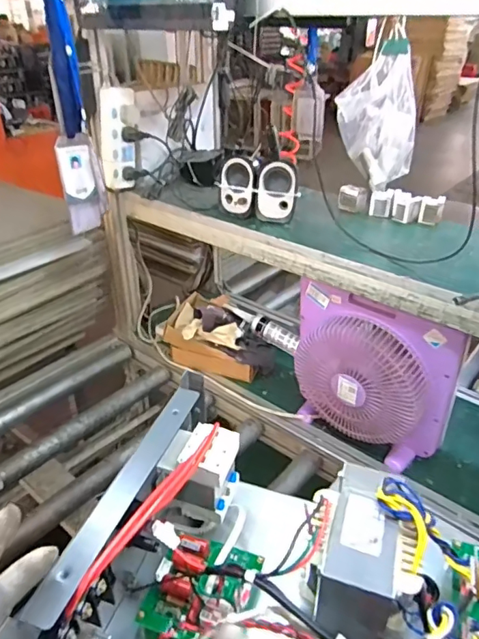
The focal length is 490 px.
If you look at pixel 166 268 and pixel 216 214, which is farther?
pixel 166 268

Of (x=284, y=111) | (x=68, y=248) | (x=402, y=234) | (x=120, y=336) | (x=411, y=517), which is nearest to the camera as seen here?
(x=411, y=517)

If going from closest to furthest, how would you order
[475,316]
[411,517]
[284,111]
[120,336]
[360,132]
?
[411,517], [475,316], [360,132], [120,336], [284,111]

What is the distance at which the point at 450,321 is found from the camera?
2.505 feet

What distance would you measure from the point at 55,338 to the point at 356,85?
3.172 feet

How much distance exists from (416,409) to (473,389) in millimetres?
452

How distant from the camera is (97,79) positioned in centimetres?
102.9

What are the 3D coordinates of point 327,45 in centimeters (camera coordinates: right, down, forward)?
(33.1, -102.5, 185.0)

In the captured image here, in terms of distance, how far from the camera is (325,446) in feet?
3.402

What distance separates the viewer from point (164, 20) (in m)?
0.761

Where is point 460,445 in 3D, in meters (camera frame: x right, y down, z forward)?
(0.465, 0.265, 1.042)

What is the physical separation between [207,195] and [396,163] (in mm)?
430

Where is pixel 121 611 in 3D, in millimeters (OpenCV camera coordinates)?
(-105, 261, 442)

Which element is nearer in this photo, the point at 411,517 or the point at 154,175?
the point at 411,517

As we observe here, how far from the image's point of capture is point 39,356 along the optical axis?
131.7cm

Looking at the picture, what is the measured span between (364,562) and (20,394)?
1.064 metres

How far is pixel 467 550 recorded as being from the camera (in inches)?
18.70

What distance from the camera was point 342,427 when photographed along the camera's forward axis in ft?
3.343

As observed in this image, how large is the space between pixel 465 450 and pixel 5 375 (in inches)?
42.97

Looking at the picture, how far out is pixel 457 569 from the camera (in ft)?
1.441

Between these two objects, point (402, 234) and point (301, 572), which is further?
point (402, 234)

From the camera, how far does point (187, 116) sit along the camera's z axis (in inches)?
47.84

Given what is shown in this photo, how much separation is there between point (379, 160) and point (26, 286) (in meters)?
0.857
